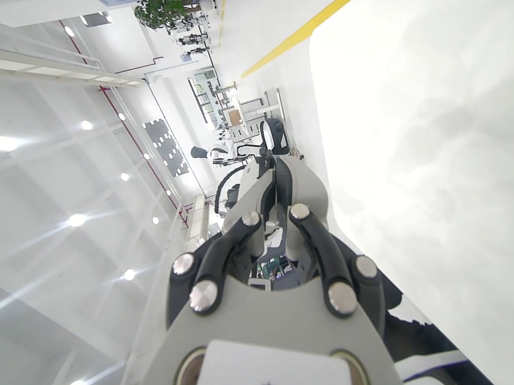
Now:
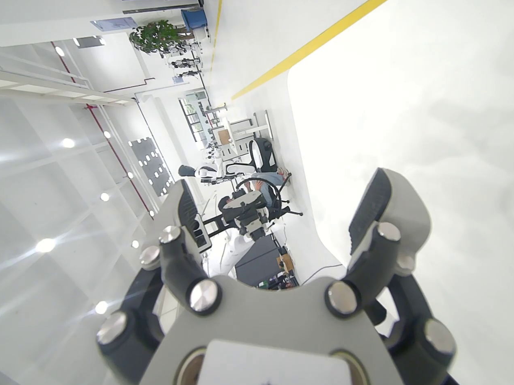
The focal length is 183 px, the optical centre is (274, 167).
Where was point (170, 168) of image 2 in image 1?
[183, 150]
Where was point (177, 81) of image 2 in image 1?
[185, 59]
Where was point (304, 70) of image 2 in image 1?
[329, 31]
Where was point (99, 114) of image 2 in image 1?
[112, 95]
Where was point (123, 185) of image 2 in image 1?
[141, 165]
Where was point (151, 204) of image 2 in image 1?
[167, 184]
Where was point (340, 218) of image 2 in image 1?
[362, 205]
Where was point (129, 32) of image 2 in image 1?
[134, 6]
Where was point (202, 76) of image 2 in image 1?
[211, 53]
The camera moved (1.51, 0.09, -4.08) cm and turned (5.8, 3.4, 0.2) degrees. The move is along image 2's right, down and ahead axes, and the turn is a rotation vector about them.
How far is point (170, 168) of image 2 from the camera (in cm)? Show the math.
Match in image 1: (183, 150)
Lens distortion: small
Without the rotation = (183, 150) rotated by (-5.8, -3.4, -0.2) degrees = (169, 169)
Shift in x = 169 − 170 = -1 px, too small to triangulate
Estimated depth ≈ 658.7 cm
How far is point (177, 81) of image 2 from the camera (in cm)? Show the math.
Match in image 1: (185, 59)
Lens distortion: small
Without the rotation = (185, 59) rotated by (-5.8, -3.4, -0.2) degrees = (176, 80)
Shift in x = 176 − 177 = -1 px, too small to triangulate
Estimated depth ≈ 625.7 cm
